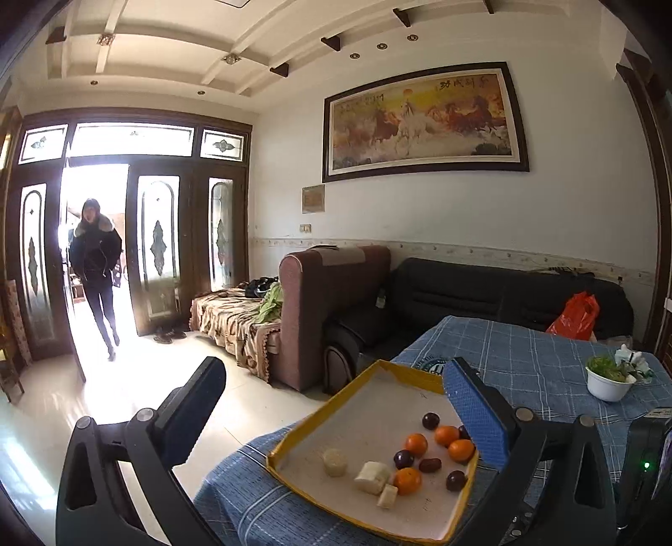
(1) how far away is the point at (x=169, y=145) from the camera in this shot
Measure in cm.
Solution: approximately 222.5 cm
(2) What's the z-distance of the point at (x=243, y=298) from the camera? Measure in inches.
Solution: approximately 94.5 in
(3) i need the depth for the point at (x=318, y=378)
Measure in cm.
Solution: approximately 165.5 cm
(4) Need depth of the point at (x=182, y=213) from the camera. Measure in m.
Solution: approximately 2.531 m
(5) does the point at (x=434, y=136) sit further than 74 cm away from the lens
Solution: yes
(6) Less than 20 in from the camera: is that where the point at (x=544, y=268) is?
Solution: no
